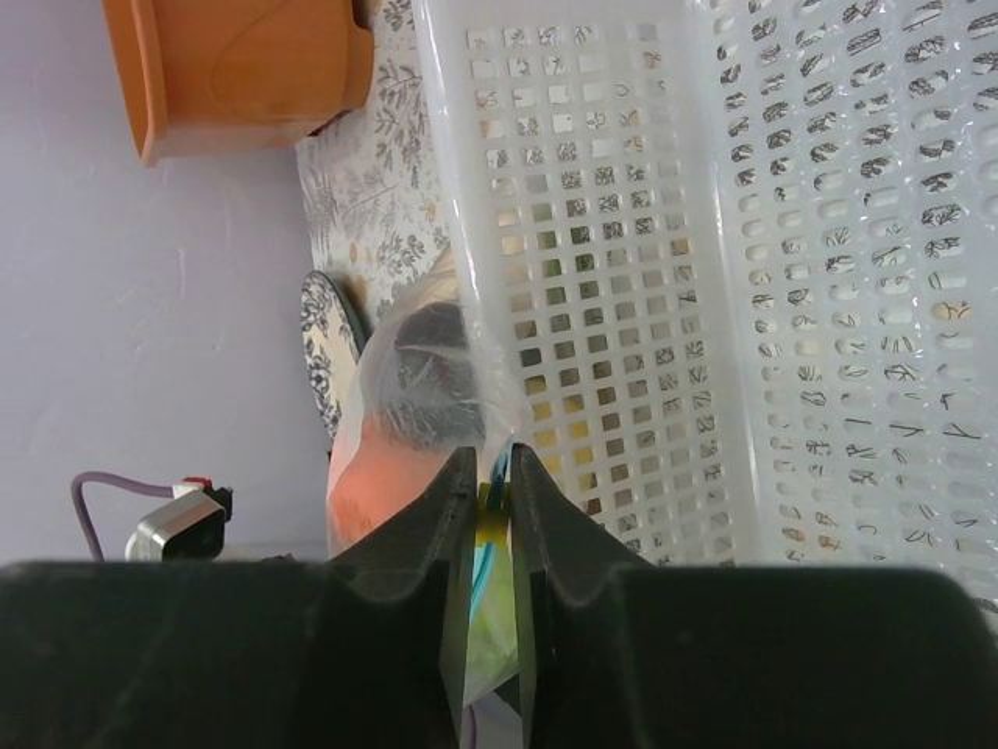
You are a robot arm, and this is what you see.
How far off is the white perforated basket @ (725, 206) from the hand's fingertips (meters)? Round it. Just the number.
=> 0.16
